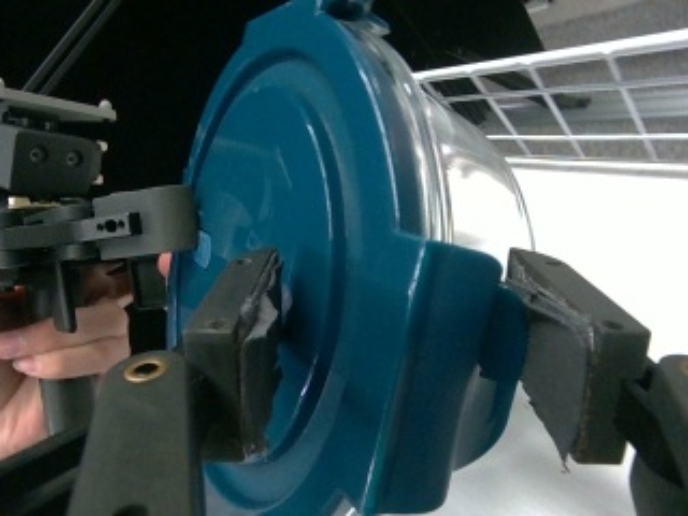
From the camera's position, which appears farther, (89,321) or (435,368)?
(89,321)

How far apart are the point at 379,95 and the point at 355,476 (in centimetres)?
6.9

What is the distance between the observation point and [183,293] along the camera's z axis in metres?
0.20

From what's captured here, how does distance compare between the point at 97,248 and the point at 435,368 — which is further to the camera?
the point at 97,248

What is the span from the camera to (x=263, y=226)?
131mm

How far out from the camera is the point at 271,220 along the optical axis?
0.12m

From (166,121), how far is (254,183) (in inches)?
43.27

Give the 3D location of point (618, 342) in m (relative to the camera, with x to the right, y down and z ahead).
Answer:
(0.040, 0.012, 0.066)

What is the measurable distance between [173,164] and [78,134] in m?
0.97

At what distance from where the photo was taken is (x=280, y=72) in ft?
0.41

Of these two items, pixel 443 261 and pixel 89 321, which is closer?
pixel 443 261

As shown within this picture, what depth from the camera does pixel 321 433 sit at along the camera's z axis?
9.3 centimetres

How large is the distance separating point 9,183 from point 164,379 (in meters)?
0.19

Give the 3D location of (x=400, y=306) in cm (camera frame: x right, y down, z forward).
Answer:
(0.9, 0.8, 7.3)

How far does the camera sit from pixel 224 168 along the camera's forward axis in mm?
167

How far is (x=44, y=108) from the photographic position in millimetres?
217

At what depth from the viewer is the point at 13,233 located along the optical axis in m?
0.17
